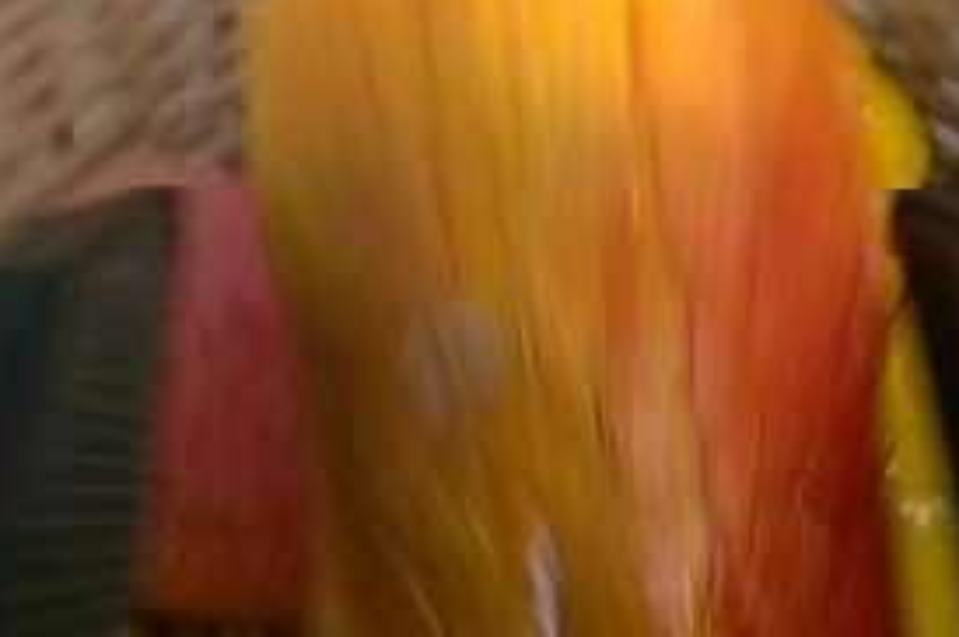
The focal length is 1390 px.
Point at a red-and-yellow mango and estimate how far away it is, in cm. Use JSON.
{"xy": [547, 313], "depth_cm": 8.3}
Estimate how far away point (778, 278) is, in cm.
8.5
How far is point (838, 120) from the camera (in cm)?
9.3
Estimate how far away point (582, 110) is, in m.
0.086
